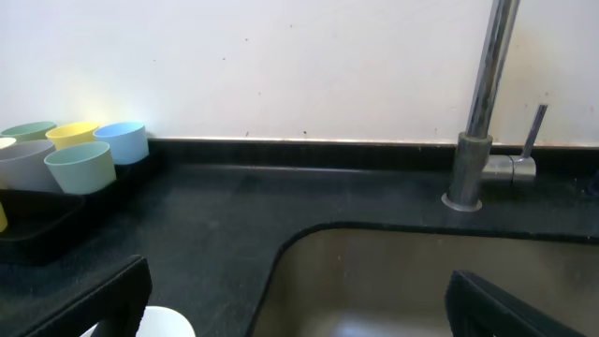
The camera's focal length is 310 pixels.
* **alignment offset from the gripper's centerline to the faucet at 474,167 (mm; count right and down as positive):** +214, +100
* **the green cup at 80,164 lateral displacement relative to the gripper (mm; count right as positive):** -293
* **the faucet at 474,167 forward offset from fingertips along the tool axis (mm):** 265
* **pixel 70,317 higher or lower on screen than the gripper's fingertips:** lower
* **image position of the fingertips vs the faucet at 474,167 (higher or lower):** lower
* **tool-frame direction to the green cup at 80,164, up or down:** down
